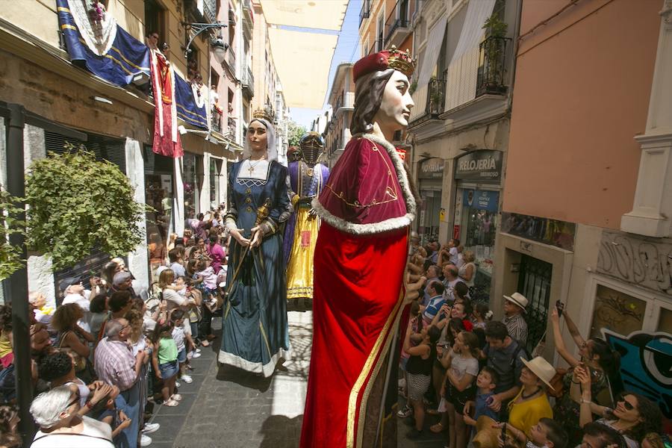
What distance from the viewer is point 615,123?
408cm

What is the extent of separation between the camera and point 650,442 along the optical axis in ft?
6.73

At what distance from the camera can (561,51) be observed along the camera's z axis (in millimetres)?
5152

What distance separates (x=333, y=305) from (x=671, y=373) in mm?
3255

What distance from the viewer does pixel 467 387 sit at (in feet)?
10.5

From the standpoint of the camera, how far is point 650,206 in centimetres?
351

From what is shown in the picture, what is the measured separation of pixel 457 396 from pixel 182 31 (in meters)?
11.2

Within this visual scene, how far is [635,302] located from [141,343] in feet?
15.8

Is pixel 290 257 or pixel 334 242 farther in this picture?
pixel 290 257

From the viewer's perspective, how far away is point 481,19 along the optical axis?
7430 millimetres

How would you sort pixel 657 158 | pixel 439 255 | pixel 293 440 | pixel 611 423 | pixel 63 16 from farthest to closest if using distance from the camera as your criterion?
pixel 439 255 → pixel 63 16 → pixel 657 158 → pixel 293 440 → pixel 611 423

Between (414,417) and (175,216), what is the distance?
876cm

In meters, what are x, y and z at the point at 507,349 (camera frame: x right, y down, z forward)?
(1.53, 1.12, 3.23)

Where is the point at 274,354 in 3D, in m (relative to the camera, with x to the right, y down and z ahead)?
(-0.65, 1.38, 3.82)

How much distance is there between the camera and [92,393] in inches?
100.0

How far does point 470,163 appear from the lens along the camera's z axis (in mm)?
8328

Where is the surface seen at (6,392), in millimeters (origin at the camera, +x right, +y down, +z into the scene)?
(-2316, 1183, 2543)

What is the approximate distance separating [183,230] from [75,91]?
561 centimetres

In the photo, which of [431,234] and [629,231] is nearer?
[629,231]

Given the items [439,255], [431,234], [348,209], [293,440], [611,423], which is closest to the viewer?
[348,209]

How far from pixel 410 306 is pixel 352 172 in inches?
34.6

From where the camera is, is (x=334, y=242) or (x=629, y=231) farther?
(x=629, y=231)

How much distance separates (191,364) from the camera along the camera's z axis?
431cm
